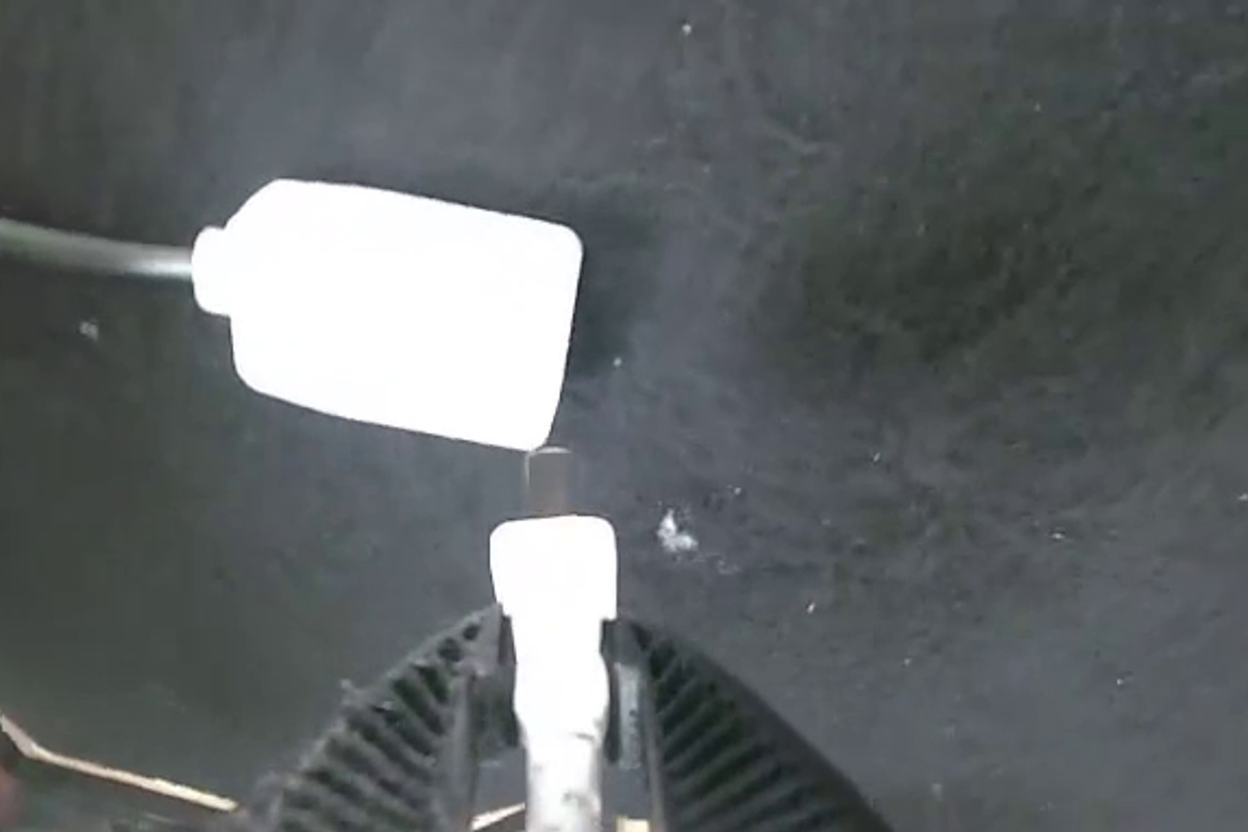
Need the white outlet socket at (395, 312)'s length. In centimeters, please. Round it. Digits only.
6
How wide do my fingers need to spread to hold the white outlet socket at (395, 312) (centimeters)? Round it. Digits only.
3
how far away is the white two-prong plug at (554, 595) from the white outlet socket at (395, 312)
In centimeters, please. Round it. Digits only.
5
